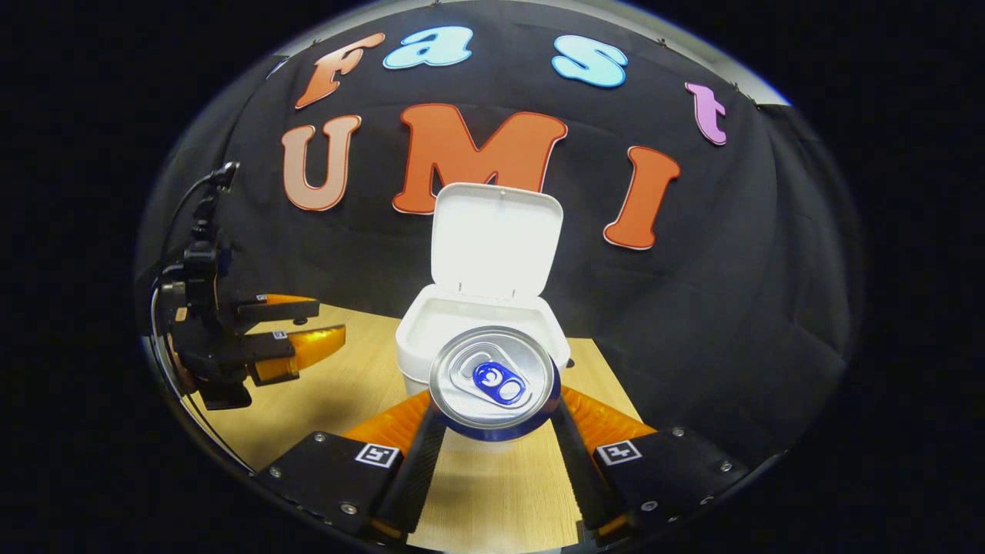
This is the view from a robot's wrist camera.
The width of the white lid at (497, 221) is 18.5 cm.
